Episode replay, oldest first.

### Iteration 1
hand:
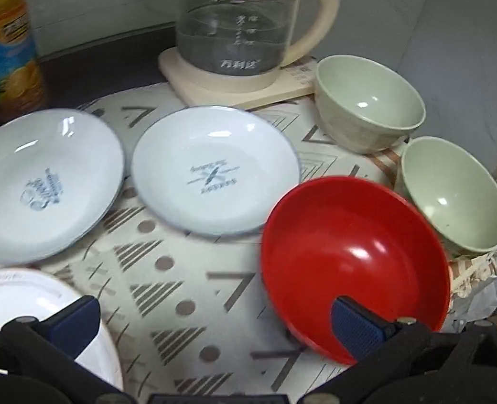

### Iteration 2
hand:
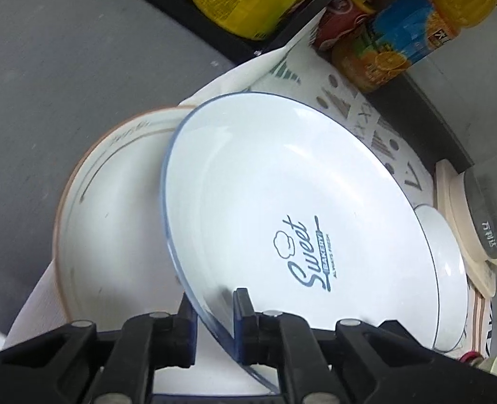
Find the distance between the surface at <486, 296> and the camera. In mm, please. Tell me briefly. The depth at the surface at <486, 296> is 478 mm.
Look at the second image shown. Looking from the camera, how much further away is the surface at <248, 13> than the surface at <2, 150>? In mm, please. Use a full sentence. The extra depth of the surface at <248, 13> over the surface at <2, 150> is 96 mm.
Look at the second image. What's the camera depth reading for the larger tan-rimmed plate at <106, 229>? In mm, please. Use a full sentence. From where the picture was taken, the larger tan-rimmed plate at <106, 229> is about 186 mm away.
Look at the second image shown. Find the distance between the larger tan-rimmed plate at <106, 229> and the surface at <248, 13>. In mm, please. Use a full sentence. The Euclidean distance from the larger tan-rimmed plate at <106, 229> to the surface at <248, 13> measures 215 mm.
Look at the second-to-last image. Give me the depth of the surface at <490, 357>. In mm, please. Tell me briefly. The depth at the surface at <490, 357> is 75 mm.
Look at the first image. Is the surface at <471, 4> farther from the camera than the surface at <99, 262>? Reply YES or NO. YES.
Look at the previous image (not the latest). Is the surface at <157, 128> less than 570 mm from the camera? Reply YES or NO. YES.
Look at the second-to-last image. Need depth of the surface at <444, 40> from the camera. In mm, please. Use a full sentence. The camera is separated from the surface at <444, 40> by 822 mm.
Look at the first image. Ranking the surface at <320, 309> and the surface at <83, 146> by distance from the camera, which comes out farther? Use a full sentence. Seen from the camera, of the surface at <320, 309> and the surface at <83, 146> the further one is the surface at <83, 146>.
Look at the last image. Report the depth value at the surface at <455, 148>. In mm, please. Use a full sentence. The distance between the lens and the surface at <455, 148> is 521 mm.
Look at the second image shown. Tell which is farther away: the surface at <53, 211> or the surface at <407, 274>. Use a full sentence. Ranking the surface at <53, 211> and the surface at <407, 274> by depth, the farther comes out as the surface at <407, 274>.
